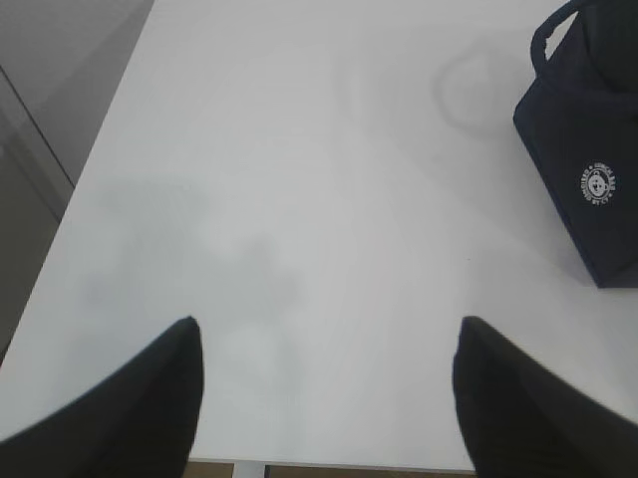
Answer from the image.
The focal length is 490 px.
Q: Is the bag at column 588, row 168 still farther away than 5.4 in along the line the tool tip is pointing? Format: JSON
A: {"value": true}
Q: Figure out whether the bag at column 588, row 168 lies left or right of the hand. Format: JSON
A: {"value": "right"}
